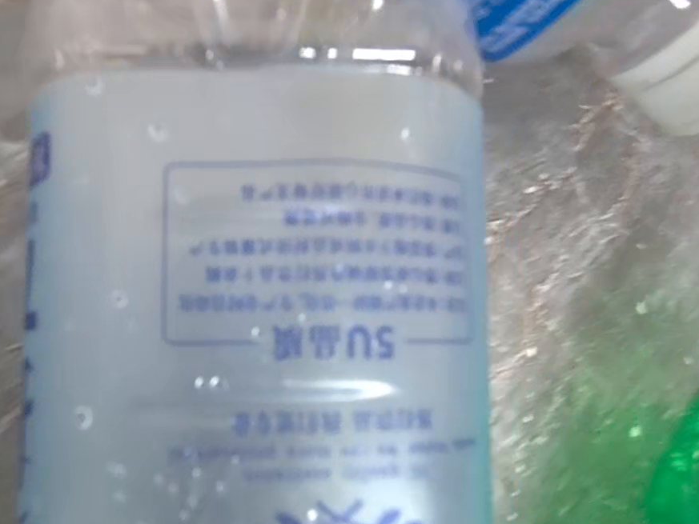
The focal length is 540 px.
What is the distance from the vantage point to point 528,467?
5.38 inches

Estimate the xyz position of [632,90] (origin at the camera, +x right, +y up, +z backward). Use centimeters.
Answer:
(6.0, 3.4, -13.4)

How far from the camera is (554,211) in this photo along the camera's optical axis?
0.154 metres

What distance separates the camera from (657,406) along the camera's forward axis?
15.7cm

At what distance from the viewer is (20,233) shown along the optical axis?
97 millimetres

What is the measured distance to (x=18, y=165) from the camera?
0.099 metres

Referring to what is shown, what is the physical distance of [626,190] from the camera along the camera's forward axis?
0.166 metres

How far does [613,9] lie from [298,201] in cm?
9.0

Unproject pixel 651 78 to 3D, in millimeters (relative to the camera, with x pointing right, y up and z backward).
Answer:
(61, 35, -129)

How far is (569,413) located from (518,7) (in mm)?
90

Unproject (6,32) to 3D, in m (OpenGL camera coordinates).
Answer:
(-0.070, 0.044, -0.103)

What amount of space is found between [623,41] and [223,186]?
0.344ft

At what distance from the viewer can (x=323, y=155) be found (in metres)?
0.059

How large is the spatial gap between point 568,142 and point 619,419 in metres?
0.070

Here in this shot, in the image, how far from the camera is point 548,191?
0.154 meters

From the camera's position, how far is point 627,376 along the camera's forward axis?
0.155m
